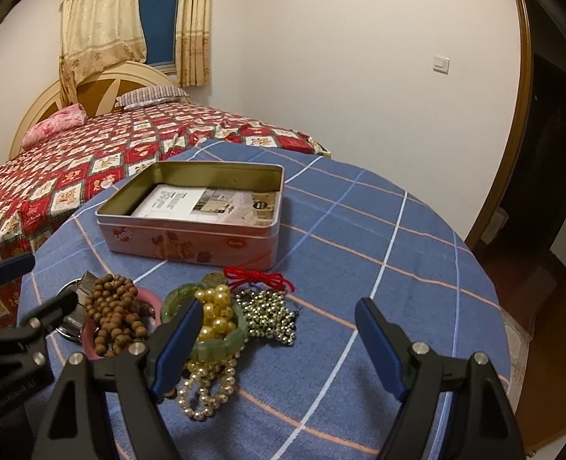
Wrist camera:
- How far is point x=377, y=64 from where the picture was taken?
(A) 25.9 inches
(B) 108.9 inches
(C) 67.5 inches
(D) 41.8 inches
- D
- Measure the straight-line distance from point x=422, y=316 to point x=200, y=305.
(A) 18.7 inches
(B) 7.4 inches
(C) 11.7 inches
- B
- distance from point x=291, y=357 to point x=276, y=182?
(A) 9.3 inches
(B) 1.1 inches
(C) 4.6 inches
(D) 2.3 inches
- A
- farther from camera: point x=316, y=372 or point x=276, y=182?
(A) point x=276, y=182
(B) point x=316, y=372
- A
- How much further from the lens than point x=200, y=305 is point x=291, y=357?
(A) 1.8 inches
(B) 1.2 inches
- A
